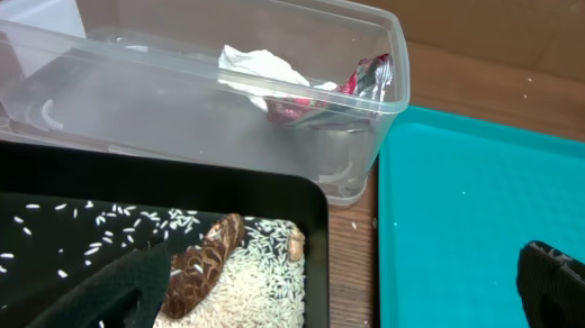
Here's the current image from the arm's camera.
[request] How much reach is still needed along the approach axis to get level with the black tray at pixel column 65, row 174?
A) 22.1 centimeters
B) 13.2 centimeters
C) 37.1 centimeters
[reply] B
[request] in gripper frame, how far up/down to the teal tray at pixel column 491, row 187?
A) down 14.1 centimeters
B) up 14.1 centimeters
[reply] A
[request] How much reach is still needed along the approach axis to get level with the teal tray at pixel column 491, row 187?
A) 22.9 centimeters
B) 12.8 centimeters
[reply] A
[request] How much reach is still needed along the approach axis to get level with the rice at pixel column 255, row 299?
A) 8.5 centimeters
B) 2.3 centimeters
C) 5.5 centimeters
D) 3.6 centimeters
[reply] A
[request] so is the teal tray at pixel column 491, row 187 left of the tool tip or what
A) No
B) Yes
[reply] A
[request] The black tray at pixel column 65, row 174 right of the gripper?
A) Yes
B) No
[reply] B
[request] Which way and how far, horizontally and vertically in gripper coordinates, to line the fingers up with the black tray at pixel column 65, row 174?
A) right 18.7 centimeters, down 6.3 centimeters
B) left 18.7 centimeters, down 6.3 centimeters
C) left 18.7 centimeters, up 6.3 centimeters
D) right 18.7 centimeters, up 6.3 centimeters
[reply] B
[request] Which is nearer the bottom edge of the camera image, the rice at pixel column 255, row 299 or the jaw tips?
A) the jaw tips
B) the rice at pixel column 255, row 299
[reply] B
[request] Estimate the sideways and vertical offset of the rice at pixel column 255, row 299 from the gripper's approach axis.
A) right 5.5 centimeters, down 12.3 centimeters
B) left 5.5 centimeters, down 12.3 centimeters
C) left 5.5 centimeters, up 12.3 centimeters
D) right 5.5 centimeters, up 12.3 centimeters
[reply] B
